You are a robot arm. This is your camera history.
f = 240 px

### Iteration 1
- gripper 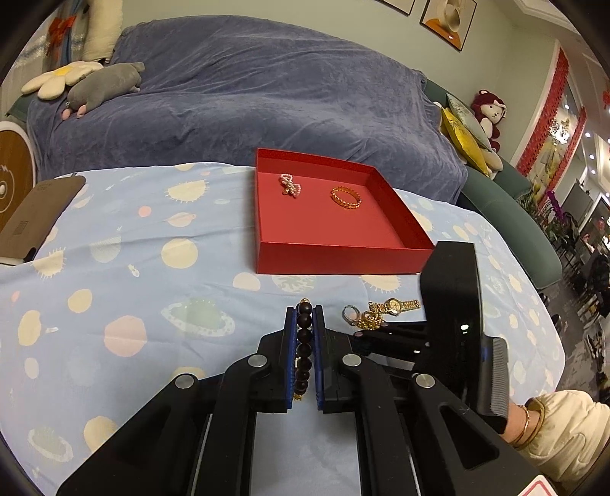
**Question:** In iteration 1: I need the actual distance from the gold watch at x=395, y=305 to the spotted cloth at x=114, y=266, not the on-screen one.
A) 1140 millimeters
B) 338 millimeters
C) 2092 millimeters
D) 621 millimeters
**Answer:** B) 338 millimeters

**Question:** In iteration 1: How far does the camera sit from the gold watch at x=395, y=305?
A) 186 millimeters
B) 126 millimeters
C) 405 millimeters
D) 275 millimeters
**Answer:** D) 275 millimeters


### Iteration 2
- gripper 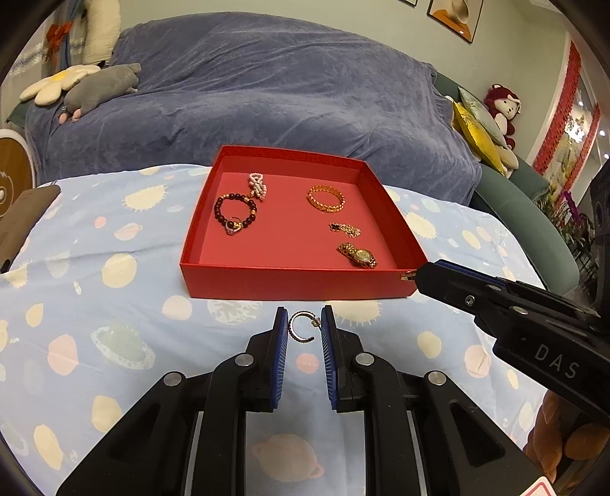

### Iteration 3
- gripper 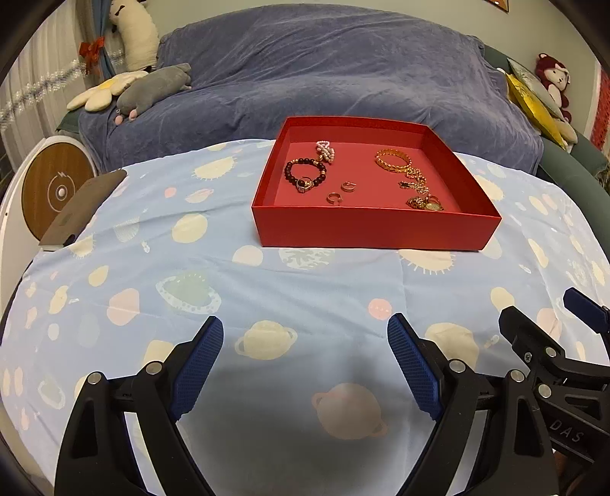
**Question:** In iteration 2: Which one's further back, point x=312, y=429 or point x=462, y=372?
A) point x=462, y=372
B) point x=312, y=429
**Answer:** A) point x=462, y=372

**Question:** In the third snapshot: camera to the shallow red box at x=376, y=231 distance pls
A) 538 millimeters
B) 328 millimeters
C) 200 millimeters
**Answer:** C) 200 millimeters

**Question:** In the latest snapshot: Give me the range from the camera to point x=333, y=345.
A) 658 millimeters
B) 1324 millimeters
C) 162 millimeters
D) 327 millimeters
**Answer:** C) 162 millimeters

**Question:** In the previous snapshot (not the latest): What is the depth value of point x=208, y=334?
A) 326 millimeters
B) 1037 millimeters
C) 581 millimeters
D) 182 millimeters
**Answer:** D) 182 millimeters

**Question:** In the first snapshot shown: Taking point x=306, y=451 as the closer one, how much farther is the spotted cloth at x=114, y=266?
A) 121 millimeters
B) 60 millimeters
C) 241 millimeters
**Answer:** B) 60 millimeters

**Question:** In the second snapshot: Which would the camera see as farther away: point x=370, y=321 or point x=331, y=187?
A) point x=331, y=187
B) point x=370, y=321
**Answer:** A) point x=331, y=187

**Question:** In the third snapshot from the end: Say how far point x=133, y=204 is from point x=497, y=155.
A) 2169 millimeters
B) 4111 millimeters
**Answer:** A) 2169 millimeters

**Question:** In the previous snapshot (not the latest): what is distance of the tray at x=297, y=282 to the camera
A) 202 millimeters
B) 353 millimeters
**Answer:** A) 202 millimeters

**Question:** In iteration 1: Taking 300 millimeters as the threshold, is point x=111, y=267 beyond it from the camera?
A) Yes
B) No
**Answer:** B) No

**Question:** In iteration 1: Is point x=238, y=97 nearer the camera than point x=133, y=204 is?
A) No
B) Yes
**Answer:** A) No

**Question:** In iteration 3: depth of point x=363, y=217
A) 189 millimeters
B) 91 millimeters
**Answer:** A) 189 millimeters

